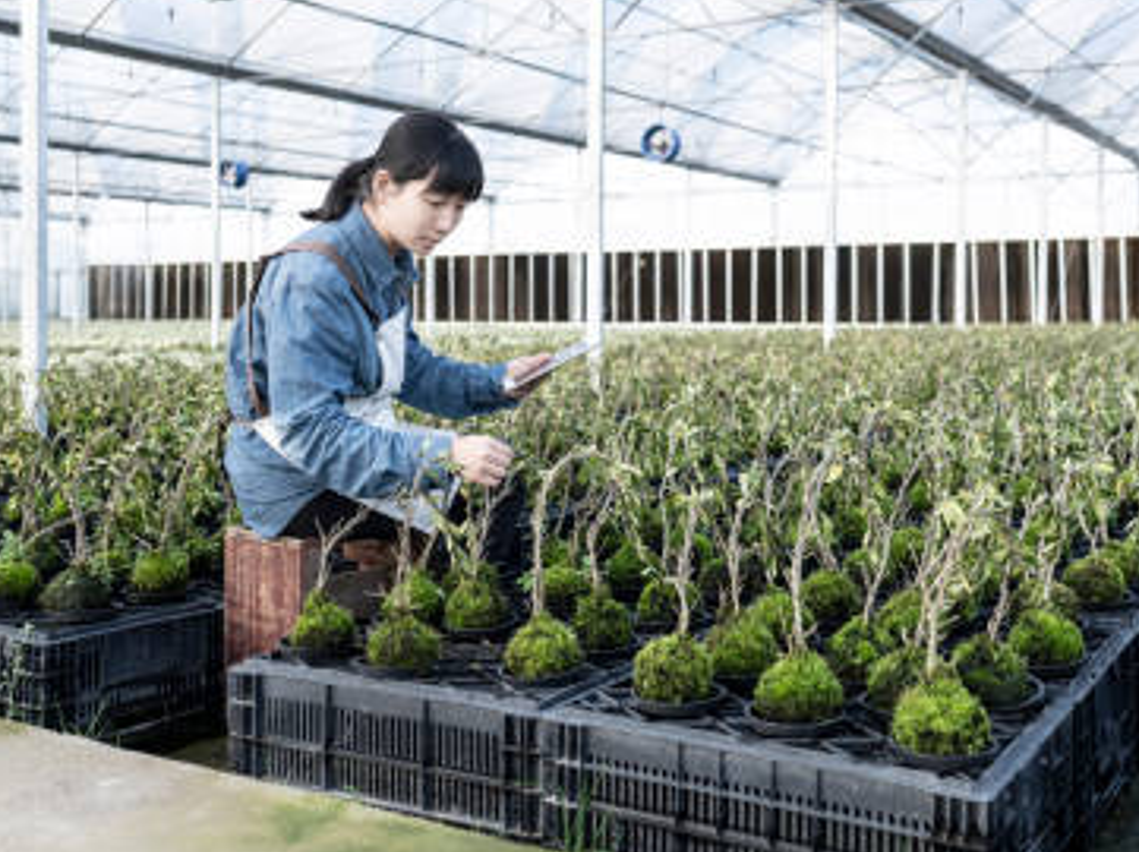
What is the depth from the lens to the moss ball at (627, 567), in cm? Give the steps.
Opposite edges: (626, 540), (626, 601)
Real span across the line of sight: about 20.7 cm
Span in the image = 601 - 540 = 61 px
Focal length: about 1270 px
Distance from the camera = focal length * real span / span in the image = 1270 * 20.7 / 61 = 431.0 cm
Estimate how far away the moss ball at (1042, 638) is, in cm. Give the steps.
Opposite edges: (1006, 638), (1085, 638)
Real span across the line of sight: about 20.5 cm
Span in the image = 1085 - 1006 = 79 px
Distance from the camera = focal length * real span / span in the image = 1270 * 20.5 / 79 = 329.6 cm
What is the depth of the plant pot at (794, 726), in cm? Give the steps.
Opposite edges: (745, 724), (841, 728)
Real span across the line of sight: about 21.5 cm
Span in the image = sqrt((841 - 745)^2 + (728 - 724)^2) = 96 px
Distance from the camera = focal length * real span / span in the image = 1270 * 21.5 / 96 = 284.4 cm
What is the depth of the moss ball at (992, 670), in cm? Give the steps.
Opposite edges: (962, 640), (1024, 701)
Real span across the line of sight: about 20.8 cm
Span in the image = sqrt((1024 - 962)^2 + (701 - 640)^2) = 87 px
Distance from the camera = focal length * real span / span in the image = 1270 * 20.8 / 87 = 303.6 cm
